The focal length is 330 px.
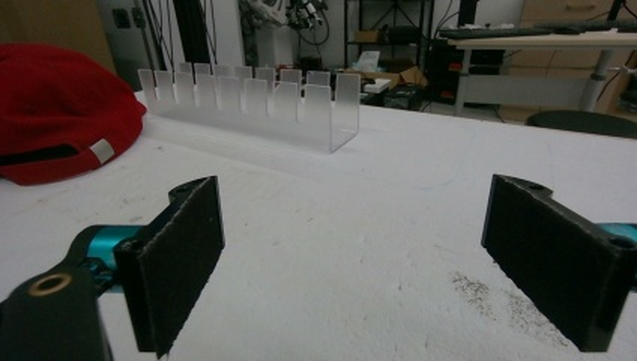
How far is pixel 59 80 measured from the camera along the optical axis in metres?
0.310

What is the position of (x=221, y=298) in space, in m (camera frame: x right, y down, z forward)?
(-0.050, 0.062, 0.170)

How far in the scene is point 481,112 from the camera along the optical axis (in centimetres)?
234.9

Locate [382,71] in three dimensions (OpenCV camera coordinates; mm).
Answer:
(525, -887, 2663)

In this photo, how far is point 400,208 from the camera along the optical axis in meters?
0.239

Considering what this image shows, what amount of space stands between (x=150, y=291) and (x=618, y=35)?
1.616 m

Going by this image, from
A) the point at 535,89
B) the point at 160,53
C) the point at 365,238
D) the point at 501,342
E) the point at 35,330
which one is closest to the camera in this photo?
the point at 35,330

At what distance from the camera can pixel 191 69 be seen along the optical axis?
0.438 meters

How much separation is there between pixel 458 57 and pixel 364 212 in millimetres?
2462

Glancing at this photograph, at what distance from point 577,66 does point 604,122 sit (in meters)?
1.380

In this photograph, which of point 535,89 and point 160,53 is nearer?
point 160,53

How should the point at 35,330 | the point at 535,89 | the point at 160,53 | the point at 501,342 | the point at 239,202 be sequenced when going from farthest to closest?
the point at 535,89 > the point at 160,53 > the point at 239,202 > the point at 501,342 > the point at 35,330

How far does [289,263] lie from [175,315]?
0.385 ft

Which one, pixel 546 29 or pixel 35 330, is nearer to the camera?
pixel 35 330

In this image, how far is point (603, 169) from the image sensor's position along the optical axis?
0.924ft

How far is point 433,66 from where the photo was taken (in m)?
2.450

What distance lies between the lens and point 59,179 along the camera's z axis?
0.297m

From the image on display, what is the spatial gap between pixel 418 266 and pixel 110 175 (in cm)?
28.3

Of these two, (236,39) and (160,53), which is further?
(236,39)

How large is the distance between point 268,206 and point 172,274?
0.565 feet

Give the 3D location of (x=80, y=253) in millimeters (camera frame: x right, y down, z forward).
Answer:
(-52, 16, 70)

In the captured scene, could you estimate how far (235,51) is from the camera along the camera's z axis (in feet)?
7.175

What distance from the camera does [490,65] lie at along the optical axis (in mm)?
2280
